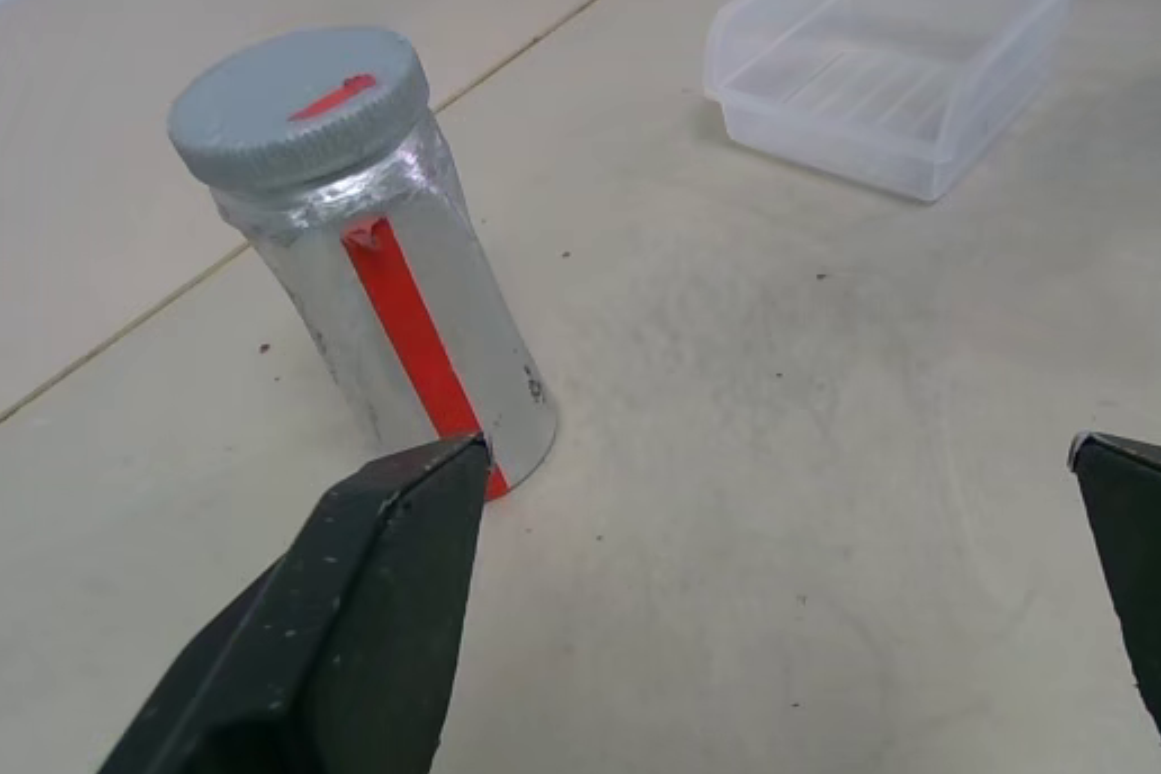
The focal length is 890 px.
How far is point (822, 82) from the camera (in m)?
0.334
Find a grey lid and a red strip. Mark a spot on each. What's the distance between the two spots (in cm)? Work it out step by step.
Grey lid: at (302, 106), depth: about 16.2 cm
Red strip: at (372, 246), depth: about 17.2 cm
Offset across the image: about 2.6 cm
Depth offset = 17.2 - 16.2 = 1.0 cm
Straight-line distance = sqrt(offset across the image^2 + depth offset^2) = sqrt(2.6^2 + 1.0^2) = 2.8 cm
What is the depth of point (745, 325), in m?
0.259
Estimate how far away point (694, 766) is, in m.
0.176
